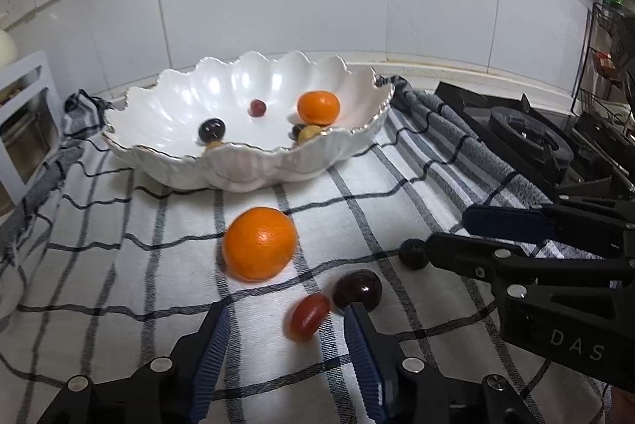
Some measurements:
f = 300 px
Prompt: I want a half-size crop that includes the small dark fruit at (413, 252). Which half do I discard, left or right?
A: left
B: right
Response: A

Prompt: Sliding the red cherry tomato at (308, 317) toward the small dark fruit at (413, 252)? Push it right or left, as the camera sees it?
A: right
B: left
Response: A

